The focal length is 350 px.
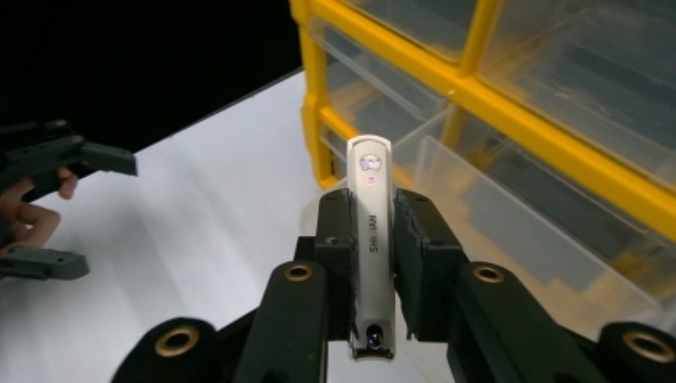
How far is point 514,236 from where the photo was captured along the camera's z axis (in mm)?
162

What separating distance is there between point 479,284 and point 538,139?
11.2 cm

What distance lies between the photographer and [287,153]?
0.44 meters

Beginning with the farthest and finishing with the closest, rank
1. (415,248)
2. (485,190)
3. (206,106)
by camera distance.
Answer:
(206,106) > (485,190) > (415,248)

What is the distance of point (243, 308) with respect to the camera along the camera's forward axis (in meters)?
0.32

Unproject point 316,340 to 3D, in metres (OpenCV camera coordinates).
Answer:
(-0.003, 0.022, 0.051)

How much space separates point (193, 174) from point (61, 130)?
148mm

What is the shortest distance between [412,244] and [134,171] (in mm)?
297

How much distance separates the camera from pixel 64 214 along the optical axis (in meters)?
0.39

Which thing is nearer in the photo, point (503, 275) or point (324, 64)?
point (503, 275)

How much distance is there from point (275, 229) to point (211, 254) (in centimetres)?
7.0

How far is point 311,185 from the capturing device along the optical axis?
1.331 ft

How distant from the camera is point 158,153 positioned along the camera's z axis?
1.450 ft

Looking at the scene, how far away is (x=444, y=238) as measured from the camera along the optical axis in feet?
0.24

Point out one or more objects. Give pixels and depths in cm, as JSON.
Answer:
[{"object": "white nail clipper", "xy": [370, 246], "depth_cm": 9.0}]

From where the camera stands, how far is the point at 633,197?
128 millimetres

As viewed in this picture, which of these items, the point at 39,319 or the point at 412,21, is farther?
the point at 39,319

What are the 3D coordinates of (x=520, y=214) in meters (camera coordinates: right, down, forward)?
(0.081, 0.010, 0.152)
